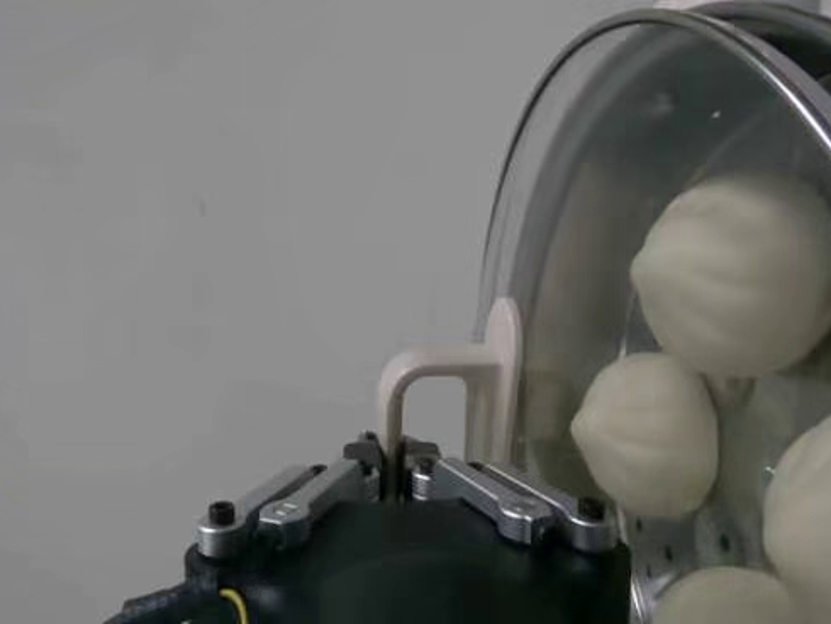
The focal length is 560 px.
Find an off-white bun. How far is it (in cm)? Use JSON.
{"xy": [643, 429], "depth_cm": 24.8}
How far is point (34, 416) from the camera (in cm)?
52.8
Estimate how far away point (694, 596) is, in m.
0.202
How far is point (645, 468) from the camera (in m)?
0.246
